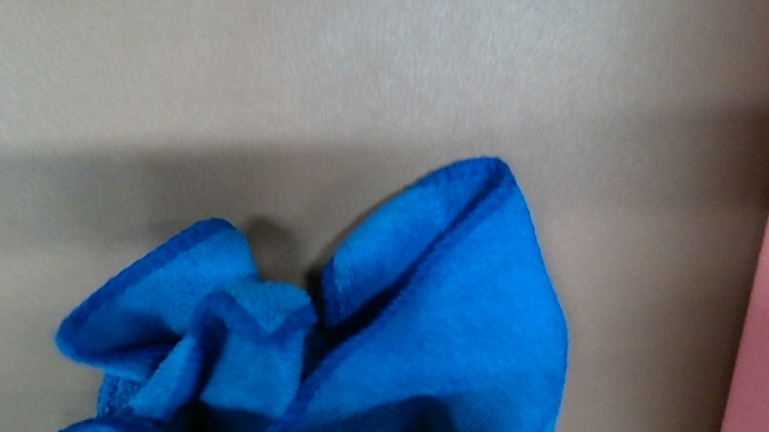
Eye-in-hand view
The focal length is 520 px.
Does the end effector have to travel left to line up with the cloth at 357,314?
No

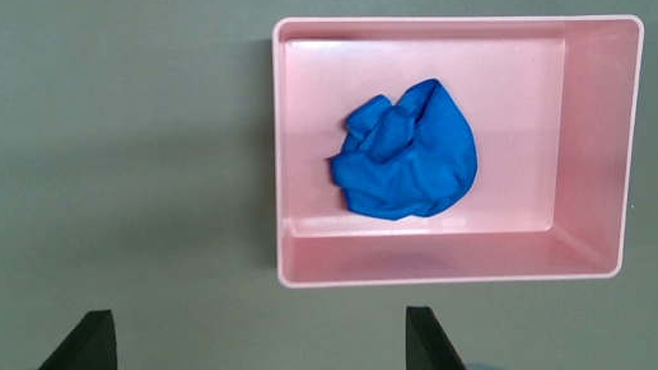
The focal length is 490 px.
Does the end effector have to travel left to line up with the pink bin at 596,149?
No

